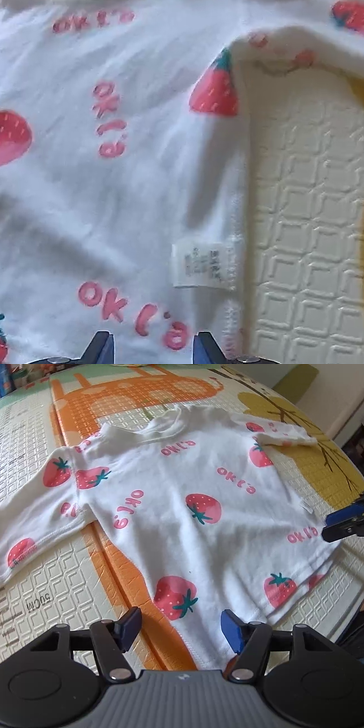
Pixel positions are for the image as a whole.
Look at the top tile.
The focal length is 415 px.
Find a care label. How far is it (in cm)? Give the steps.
Position in the image: (195, 265)
Edges: (171, 263), (228, 264)
Size in pixels = √((228 − 171)² + (264 − 263)²) = 57 px
True size ≈ 2.5 cm
Depth = focal length × true size / size in pixels = 415 × 2.5 / 57 = 18.2 cm
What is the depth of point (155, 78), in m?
0.217
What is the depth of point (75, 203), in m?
0.208
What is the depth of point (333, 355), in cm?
16.5
